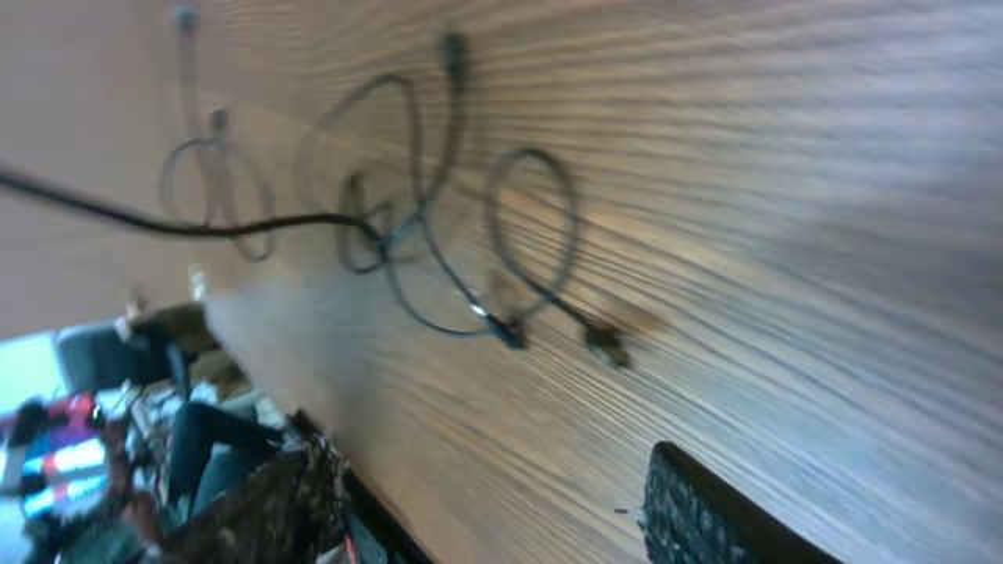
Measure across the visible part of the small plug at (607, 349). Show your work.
Physical size ≈ 2.3 cm
Endpoints: (597, 326), (615, 368)
Size in pixels = sqrt((615 - 597)^2 + (368 - 326)^2) = 46 px
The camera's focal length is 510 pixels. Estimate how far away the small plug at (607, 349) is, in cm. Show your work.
Depth = focal length * physical size / size in pixels = 510 * 2.3 / 46 = 25.5 cm
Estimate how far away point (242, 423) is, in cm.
207.7
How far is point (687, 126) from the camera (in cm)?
20.3
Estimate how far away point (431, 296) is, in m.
0.364
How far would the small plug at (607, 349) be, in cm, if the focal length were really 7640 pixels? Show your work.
Depth = focal length * physical size / size in pixels = 7640 * 2.3 / 46 = 382.0 cm
